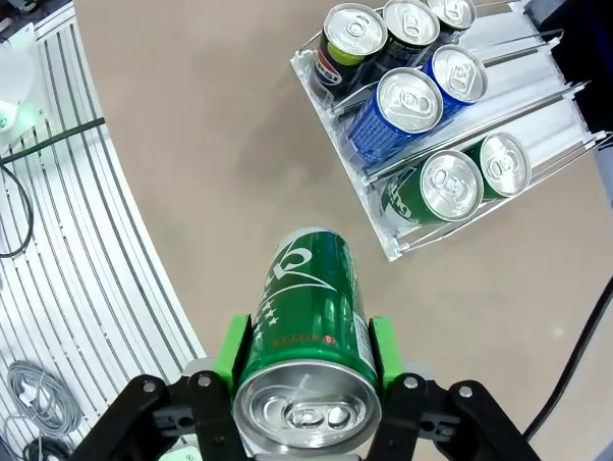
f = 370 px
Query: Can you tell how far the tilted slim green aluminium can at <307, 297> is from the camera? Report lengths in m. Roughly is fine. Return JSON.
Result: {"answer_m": 0.13}
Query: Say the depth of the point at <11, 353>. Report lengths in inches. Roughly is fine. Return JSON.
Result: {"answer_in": 18}
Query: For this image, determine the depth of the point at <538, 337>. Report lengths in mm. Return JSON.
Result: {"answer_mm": 399}
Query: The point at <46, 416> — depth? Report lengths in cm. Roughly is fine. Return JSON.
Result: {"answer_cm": 45}
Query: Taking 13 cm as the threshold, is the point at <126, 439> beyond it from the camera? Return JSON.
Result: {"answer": false}
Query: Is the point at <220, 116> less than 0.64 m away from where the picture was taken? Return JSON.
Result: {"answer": true}
